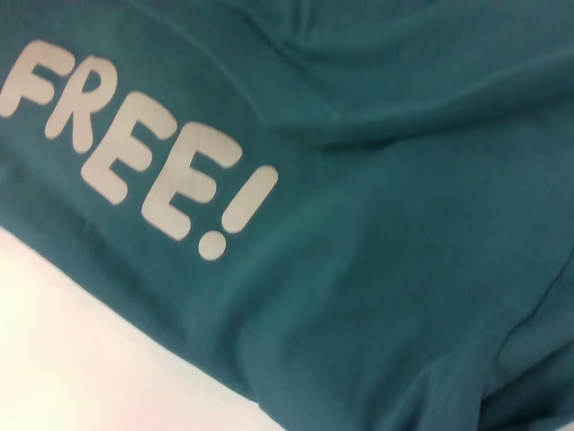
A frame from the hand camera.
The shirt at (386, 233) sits 22 cm from the camera.
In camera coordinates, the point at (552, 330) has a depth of 20 cm.
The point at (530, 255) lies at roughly 21 cm from the camera.
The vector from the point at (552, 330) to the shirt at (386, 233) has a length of 7 cm.
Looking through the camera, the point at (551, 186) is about 21 cm away.
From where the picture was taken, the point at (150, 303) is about 24 cm away.
